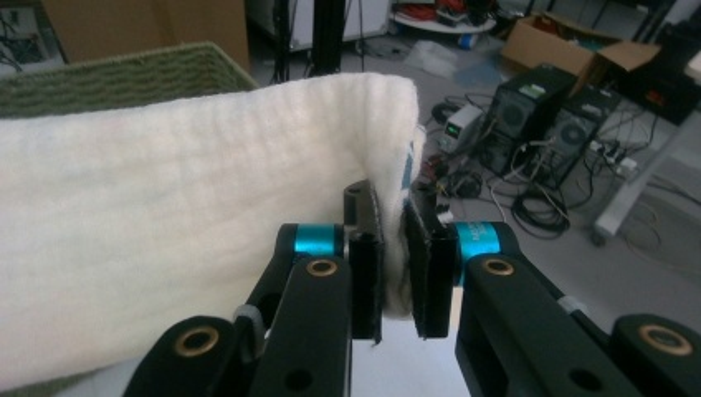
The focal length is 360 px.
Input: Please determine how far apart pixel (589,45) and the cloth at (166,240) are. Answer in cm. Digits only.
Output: 256
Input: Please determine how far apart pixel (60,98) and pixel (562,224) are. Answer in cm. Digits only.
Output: 149
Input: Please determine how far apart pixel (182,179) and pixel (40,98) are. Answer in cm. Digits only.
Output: 33
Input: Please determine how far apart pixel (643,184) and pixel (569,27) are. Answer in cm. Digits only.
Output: 128
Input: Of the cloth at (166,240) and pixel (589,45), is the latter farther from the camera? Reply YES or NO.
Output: YES
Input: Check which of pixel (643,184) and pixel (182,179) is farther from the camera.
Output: pixel (643,184)
